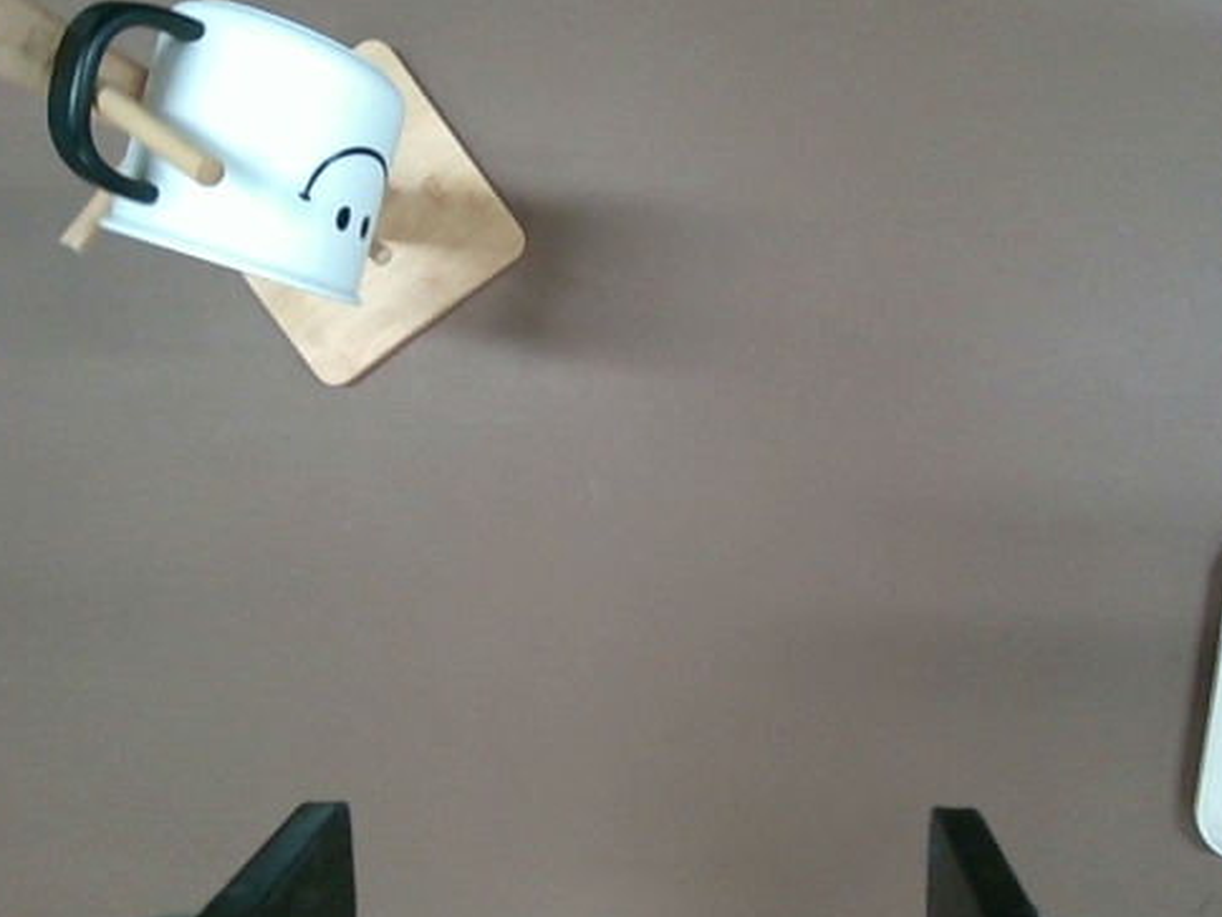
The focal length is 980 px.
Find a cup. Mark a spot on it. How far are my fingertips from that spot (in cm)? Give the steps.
Where the fingertips would meet: pixel (640, 860), depth: about 16.4 cm
Cup: pixel (299, 114), depth: about 34.3 cm
Forward = object depth - fingertip depth = 34.3 - 16.4 = 17.9 cm
Right of the fingertips: about -13.2 cm
Down from the fingertips: about -19.5 cm
Distance = sqrt(forward^2 + right^2 + down^2) = sqrt(17.9^2 + (-13.2)^2 + (-19.5)^2) = 29.6 cm
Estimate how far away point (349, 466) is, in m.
0.64
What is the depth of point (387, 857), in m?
0.66
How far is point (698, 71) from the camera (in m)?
0.61
